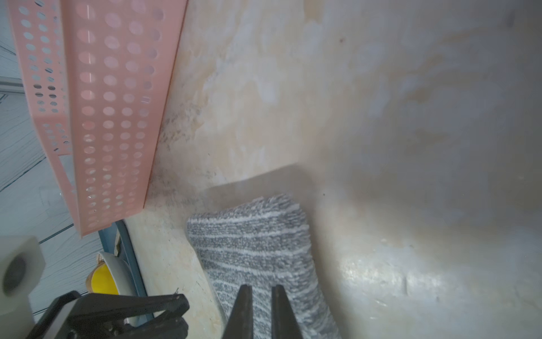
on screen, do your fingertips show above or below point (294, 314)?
above

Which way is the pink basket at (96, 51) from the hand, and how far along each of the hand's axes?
left 13 cm, up 10 cm, forward 10 cm

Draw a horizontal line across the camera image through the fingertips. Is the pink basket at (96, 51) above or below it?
above

